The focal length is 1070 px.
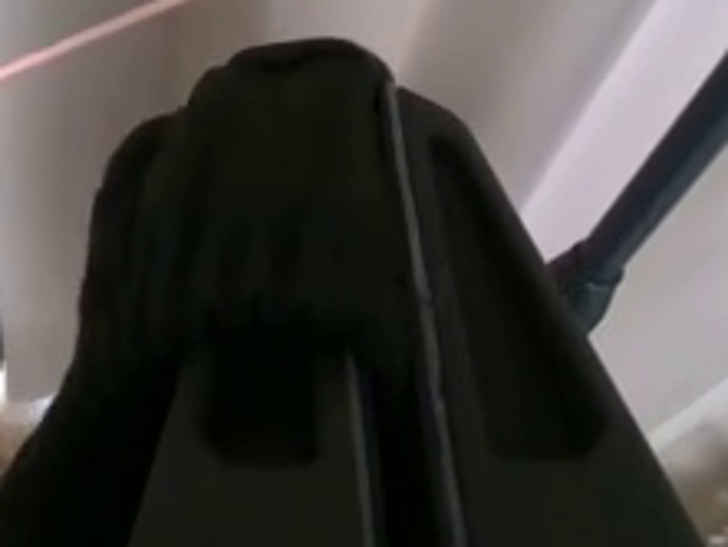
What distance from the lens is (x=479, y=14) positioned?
0.617m

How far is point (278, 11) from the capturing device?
65.3 cm

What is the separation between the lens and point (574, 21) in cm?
59.9

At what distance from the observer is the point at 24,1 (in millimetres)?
710
